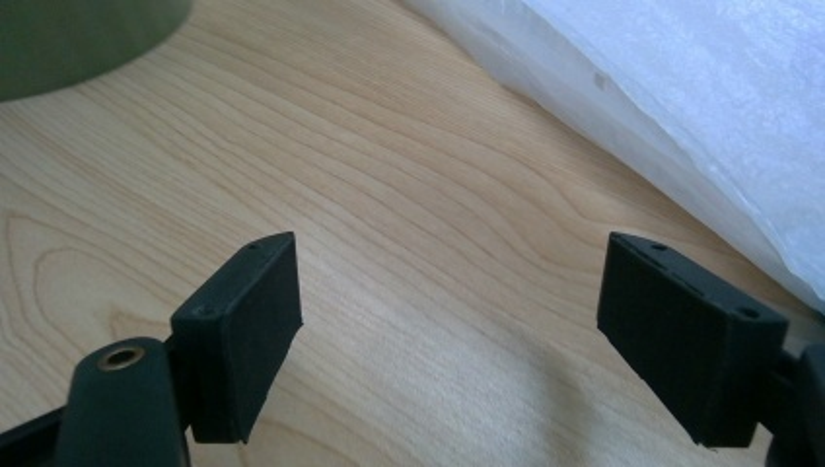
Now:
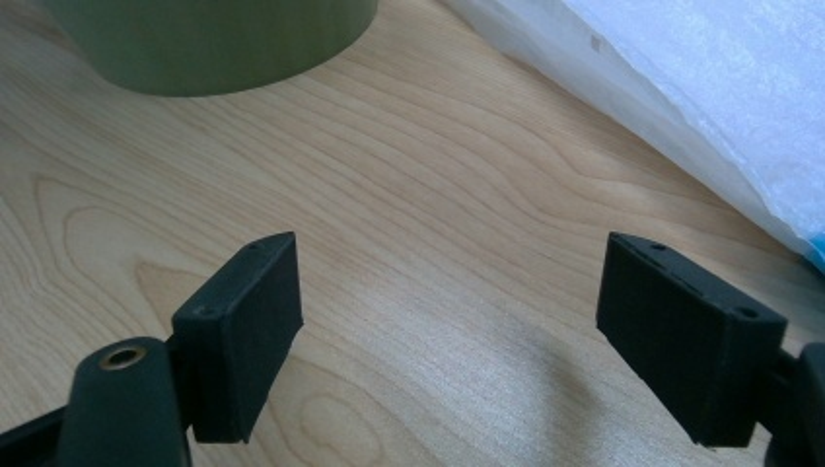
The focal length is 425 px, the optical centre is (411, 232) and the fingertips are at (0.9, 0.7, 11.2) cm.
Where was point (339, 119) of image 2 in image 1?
[333, 154]
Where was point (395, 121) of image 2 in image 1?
[391, 157]
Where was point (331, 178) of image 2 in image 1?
[324, 219]
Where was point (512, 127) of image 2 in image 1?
[513, 165]
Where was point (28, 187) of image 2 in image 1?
out of view
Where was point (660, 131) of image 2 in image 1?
[667, 173]
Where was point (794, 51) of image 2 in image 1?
[799, 87]
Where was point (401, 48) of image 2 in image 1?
[397, 77]
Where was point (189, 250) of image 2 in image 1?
[170, 299]
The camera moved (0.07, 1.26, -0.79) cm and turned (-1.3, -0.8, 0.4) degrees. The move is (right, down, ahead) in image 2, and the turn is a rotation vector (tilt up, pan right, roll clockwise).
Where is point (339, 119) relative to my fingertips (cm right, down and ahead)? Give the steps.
Match in image 1: (333, 154)
Lens distortion: small
With the camera's turn undone = (333, 154) rotated by (1.3, 0.8, -0.4) degrees = (338, 145)
Disparity in y = 145 − 119 = 26 px
Pixels from centre = 145 − 232 = -87 px
Depth = (focal length × move down − pixels from centre × move ahead) ÷ disparity = (425 × 1.26 − (-87) × (-0.79)) ÷ 26 = (535.5 − 68.73) ÷ 26 = 466.77 ÷ 26 = 18.0 cm
Right of the camera = (x − centre x) × depth ÷ focal length = (339 − 411) × 18.0 ÷ 425 = -3.0 cm
Down from the camera = (y − centre y) × depth ÷ focal length = (119 − 232) × 18.0 ÷ 425 = -4.8 cm
From the fingertips = (right, down, depth) − fingertips = (-3.0, -4.8, 18.0) − (0.9, 0.7, 11.2) = (-3.9, -5.5, 6.8) cm
Is that point where the fingertips would close? no
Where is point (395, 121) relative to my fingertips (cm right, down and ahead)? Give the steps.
Match in image 1: (391, 157)
Lens distortion: small
With the camera's turn undone = (391, 157) rotated by (1.3, 0.8, -0.4) degrees = (396, 147)
Disparity in y = 147 − 121 = 26 px
Pixels from centre = 147 − 232 = -85 px
Depth = (focal length × move down − pixels from centre × move ahead) ÷ disparity = (425 × 1.26 − (-85) × (-0.79)) ÷ 26 = (535.5 − 67.15) ÷ 26 = 468.35 ÷ 26 = 18.0 cm
Right of the camera = (x − centre x) × depth ÷ focal length = (395 − 411) × 18.0 ÷ 425 = -0.7 cm
Down from the camera = (y − centre y) × depth ÷ focal length = (121 − 232) × 18.0 ÷ 425 = -4.7 cm
From the fingertips = (right, down, depth) − fingertips = (-0.7, -4.7, 18.0) − (0.9, 0.7, 11.2) = (-1.6, -5.4, 6.8) cm
Is that point where the fingertips would close? no
